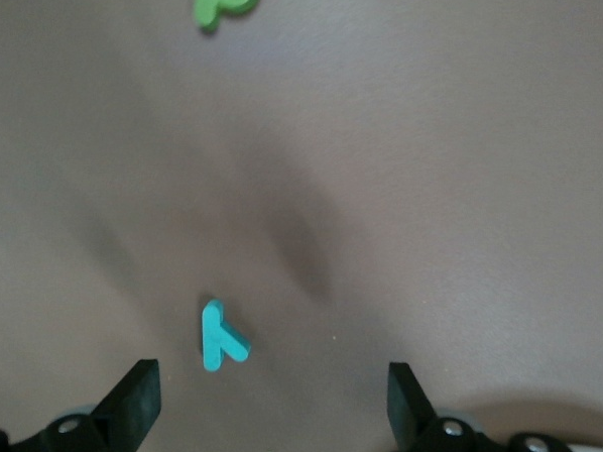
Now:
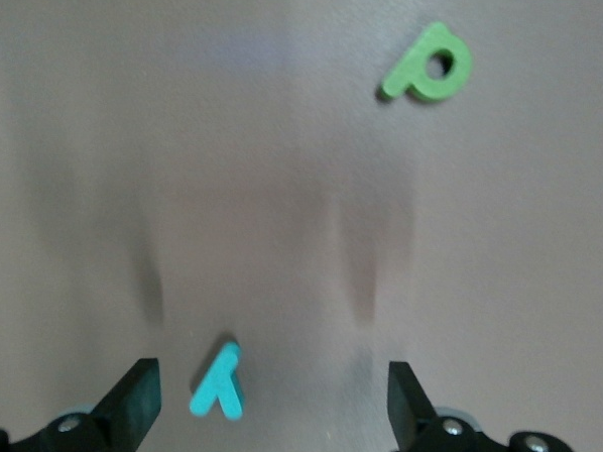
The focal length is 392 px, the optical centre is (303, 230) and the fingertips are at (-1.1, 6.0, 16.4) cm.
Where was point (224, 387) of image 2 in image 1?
[222, 339]
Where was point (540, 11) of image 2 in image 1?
out of view
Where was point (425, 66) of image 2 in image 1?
out of view
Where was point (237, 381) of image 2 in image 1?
[231, 327]
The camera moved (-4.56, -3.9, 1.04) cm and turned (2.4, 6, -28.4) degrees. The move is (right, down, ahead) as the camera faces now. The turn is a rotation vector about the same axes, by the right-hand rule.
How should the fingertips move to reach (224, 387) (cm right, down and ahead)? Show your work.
Match in image 1: (222, 339)
Lens distortion: small
Without the rotation = (222, 339) rotated by (-2.4, -6, 28.4) degrees = (130, 296)
Disparity in x = 130 - 224 = -94 px
Pixels from centre = 130 - 303 = -173 px
Depth = (focal length * move right - pixels from centre * move ahead) / disparity = (392 * (-4.56) - (-173) * 1.04) / (-94) = (-1787.52 - (-179.92)) / (-94) = -1607.6 / (-94) = 17.1 cm
Right of the camera = (x - centre x) * depth / focal length = (224 - 303) * 17.1 / 392 = -3.4 cm
Down from the camera = (y - centre y) * depth / focal length = (387 - 230) * 17.1 / 392 = 6.8 cm
Offset = (right, down, depth) - fingertips = (-3.4, 6.8, 17.1) - (-1.1, 6.0, 16.4) = (-2.3, 0.8, 0.7) cm
Between the fingers? maybe
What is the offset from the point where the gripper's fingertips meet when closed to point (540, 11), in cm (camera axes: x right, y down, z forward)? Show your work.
Match in image 1: out of view, so can't triangulate
Depth ~ 15.1 cm
Right of the camera ~ 9.3 cm
Down from the camera ~ -8.6 cm
Offset = (right, down, depth) - fingertips = (9.3, -8.6, 15.1) - (-1.1, 6.0, 16.4) = (10.4, -14.6, -1.3) cm
Between the fingers? no
